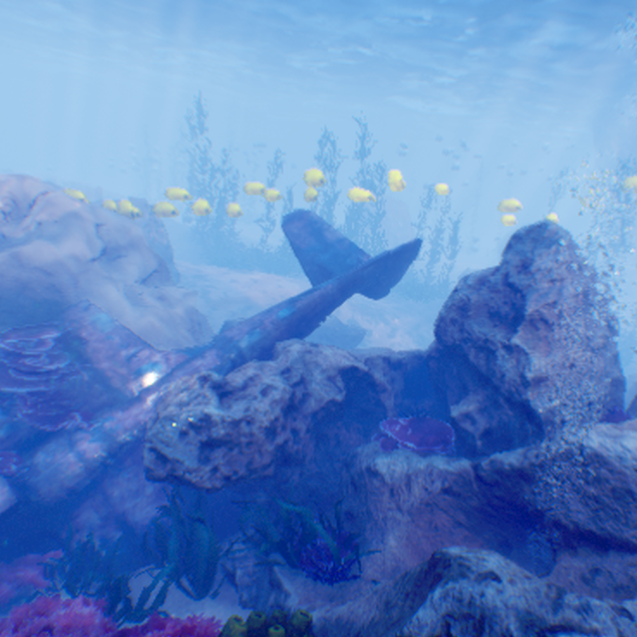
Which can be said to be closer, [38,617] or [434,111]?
[38,617]

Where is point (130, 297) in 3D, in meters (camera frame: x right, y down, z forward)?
(-4.03, -0.46, 12.48)

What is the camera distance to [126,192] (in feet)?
213

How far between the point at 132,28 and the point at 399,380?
36.0 meters

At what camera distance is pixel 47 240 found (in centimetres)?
1171

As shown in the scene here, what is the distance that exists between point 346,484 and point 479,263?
38.0 metres

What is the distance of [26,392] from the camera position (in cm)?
949

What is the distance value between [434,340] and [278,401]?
2934 mm

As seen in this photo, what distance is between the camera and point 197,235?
3211 centimetres

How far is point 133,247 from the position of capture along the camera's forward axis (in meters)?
13.2

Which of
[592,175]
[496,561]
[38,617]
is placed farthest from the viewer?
[592,175]

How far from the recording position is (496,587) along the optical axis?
3966 millimetres

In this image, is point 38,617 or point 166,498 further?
point 166,498

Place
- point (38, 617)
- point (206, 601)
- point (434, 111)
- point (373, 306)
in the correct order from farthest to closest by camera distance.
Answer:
point (434, 111) > point (373, 306) > point (206, 601) > point (38, 617)

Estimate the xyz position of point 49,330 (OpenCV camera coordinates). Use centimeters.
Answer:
(-432, 19, 945)

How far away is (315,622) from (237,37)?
3595 centimetres

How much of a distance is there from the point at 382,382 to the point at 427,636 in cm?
558

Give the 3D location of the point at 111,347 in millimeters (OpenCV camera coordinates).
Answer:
(-3601, 508, 10163)

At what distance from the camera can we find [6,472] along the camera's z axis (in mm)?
8699

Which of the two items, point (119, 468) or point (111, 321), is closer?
point (119, 468)

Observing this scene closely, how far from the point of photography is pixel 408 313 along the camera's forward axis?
24.7 meters

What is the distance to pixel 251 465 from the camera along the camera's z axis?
25.1 feet

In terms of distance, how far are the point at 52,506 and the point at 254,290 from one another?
530 inches
